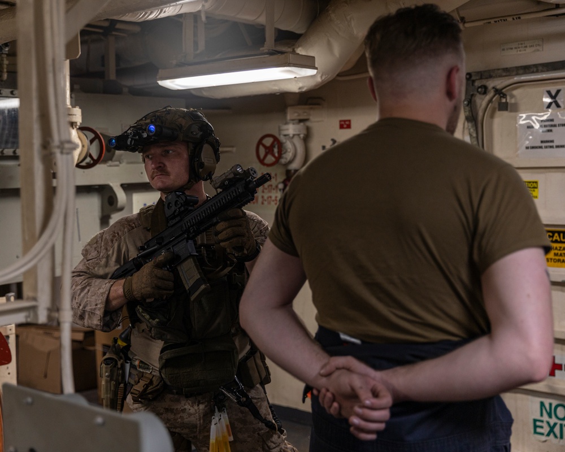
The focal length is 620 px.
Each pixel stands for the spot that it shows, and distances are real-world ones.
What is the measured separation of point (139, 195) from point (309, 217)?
350 centimetres

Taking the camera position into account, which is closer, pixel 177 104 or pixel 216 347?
pixel 216 347

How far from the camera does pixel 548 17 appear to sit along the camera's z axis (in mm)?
3400

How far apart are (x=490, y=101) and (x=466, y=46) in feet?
1.27

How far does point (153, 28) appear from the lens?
4535 mm

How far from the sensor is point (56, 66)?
1076mm

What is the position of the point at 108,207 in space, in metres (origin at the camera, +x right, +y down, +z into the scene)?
(-1.25, -0.13, 4.44)

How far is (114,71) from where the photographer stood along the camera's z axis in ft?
15.3

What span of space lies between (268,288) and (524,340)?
24.3 inches

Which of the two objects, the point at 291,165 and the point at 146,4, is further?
the point at 291,165

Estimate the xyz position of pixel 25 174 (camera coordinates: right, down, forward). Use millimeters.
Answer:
(-463, -92, 1116)

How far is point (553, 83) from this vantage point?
135 inches

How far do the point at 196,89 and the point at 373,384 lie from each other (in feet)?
10.9

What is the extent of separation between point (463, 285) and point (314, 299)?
372 millimetres

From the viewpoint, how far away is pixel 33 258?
3.42ft

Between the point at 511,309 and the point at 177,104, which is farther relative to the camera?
the point at 177,104

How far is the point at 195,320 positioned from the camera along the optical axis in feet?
7.88

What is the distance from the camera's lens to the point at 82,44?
4.82 metres

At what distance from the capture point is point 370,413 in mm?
1285

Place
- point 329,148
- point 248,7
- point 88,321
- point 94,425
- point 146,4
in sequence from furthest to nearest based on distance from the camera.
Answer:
point 248,7
point 88,321
point 146,4
point 329,148
point 94,425

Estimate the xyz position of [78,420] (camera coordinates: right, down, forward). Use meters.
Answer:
(-0.32, 0.30, 0.97)

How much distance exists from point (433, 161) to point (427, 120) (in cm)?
13

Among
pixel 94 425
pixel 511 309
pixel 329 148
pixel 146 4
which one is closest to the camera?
pixel 94 425
